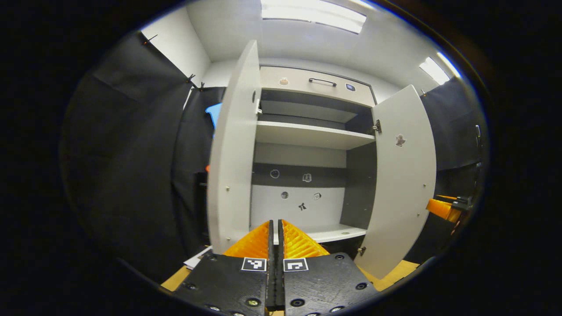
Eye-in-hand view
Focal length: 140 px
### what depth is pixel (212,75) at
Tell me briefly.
Estimated at 1.413 m.

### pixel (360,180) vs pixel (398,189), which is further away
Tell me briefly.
Pixel (360,180) is further.

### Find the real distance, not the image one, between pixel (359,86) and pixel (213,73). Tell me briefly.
About 1.876 m, straight-line.

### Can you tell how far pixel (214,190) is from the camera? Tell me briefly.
Close to 0.139 m.

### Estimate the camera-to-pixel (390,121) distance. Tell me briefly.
0.343 m from the camera.

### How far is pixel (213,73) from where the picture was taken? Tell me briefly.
About 1.419 m.

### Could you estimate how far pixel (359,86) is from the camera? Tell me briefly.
About 0.452 m from the camera.

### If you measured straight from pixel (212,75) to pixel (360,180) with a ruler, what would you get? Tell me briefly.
About 2.097 m apart.

